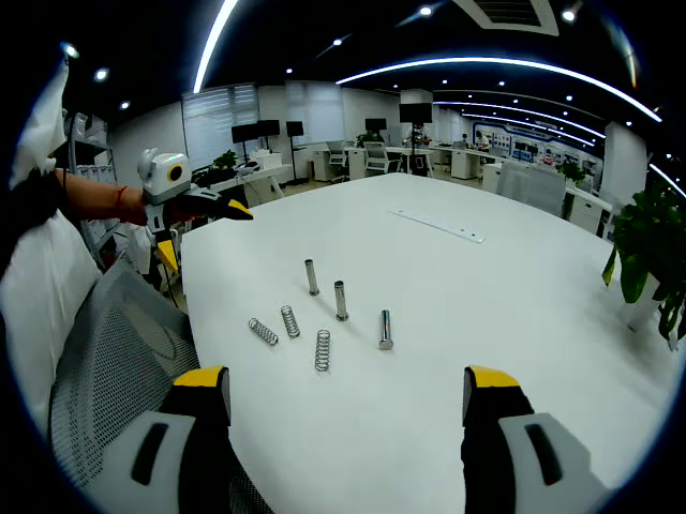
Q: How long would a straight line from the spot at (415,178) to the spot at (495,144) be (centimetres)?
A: 679.3
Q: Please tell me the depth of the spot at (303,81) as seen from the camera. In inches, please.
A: 152.5
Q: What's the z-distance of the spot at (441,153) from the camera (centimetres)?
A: 558.6
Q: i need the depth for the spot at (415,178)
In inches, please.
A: 44.1
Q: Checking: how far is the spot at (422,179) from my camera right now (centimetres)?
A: 110.5
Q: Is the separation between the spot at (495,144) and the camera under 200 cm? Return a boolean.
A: false
